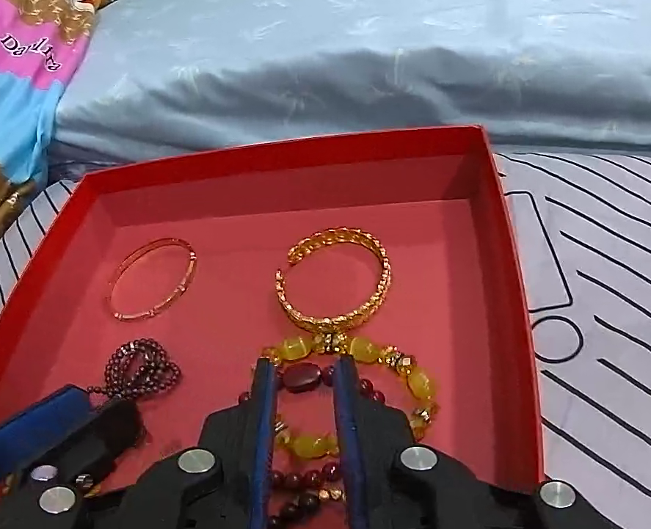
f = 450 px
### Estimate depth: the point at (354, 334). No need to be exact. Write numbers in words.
twenty centimetres

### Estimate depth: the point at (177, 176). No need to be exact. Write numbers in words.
twenty-five centimetres

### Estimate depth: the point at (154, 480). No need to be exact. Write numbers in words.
seven centimetres

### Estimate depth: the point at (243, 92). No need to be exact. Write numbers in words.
thirty-five centimetres

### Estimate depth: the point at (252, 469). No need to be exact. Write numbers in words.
eight centimetres

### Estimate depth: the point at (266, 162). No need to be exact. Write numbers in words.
twenty-four centimetres

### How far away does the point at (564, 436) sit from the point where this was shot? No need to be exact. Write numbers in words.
fifteen centimetres

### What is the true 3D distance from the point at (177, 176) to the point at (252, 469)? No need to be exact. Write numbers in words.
twenty-one centimetres

